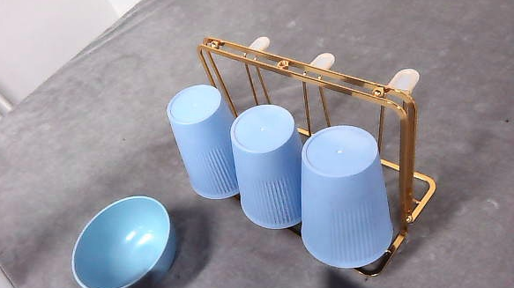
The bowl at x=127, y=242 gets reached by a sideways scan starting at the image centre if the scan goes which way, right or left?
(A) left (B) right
(A)
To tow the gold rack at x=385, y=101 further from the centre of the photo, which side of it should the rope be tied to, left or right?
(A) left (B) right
(B)
